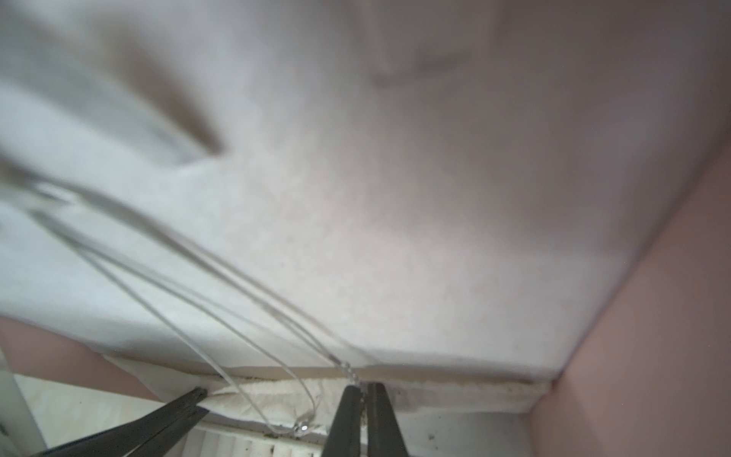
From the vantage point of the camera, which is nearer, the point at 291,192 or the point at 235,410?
the point at 291,192

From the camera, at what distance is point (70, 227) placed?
0.055 metres

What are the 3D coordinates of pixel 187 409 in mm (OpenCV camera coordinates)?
(-88, 79, 128)

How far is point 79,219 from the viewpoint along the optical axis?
53mm

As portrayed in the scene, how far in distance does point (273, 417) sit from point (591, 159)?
0.156 m

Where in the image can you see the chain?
[237, 277]

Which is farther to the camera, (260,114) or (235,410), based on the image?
(235,410)

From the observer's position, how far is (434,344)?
3.35 inches

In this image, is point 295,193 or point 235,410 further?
point 235,410

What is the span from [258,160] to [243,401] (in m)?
0.138

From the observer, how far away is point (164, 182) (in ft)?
0.149

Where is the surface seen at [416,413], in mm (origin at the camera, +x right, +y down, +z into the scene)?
(22, 65, 105)

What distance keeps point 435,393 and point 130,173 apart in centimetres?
11.1

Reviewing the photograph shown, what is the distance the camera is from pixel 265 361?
123mm

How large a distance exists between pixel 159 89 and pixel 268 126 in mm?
17

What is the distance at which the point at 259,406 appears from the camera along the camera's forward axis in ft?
0.434

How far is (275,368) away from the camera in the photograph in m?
0.127

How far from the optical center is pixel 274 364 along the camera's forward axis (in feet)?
0.405
